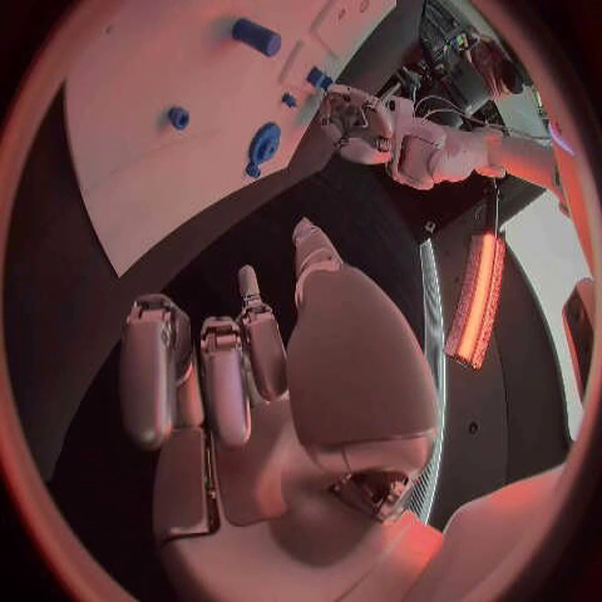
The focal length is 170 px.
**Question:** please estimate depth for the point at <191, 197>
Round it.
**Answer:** ~18 cm.

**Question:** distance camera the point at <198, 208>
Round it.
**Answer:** ~21 cm.

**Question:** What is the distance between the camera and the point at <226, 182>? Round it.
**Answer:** ~23 cm.

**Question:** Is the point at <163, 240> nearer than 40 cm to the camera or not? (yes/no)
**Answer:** Yes.

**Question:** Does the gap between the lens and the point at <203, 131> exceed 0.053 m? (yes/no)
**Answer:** Yes.

